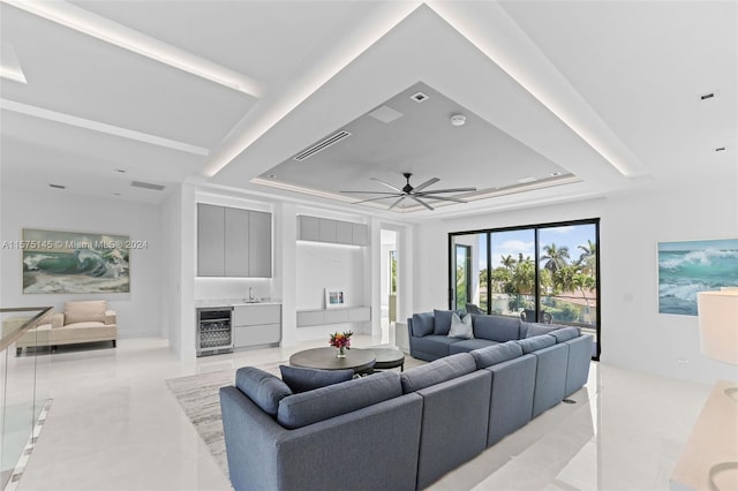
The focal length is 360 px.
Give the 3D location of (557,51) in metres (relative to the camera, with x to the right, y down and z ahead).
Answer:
(1.15, -1.19, 2.19)

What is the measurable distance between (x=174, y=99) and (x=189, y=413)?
2.91 meters

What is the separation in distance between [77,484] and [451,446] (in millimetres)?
2517

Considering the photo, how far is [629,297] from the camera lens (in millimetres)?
5559

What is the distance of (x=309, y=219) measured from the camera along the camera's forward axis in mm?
7273

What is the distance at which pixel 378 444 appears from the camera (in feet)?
6.63

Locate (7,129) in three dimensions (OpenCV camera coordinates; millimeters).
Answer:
(-3532, -1132, 3498)

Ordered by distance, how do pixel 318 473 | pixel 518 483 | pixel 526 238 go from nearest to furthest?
pixel 318 473 < pixel 518 483 < pixel 526 238

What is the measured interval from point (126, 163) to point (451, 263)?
21.3ft

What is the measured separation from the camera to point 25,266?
626 centimetres

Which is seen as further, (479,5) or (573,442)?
(573,442)

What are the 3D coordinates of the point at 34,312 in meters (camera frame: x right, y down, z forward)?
(-3.32, 0.67, 3.55)

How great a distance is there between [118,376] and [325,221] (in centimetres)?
431

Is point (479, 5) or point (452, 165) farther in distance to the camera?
point (452, 165)

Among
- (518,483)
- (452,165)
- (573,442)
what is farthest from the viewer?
(452,165)

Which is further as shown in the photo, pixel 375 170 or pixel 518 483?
pixel 375 170

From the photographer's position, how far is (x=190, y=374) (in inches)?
190

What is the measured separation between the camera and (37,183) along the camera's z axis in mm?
6016

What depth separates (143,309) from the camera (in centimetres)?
743

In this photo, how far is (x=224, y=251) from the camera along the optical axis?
6387 millimetres

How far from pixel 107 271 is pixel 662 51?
8.62 m

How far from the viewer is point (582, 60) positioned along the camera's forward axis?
2.27 metres

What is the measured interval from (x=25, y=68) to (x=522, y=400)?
182 inches
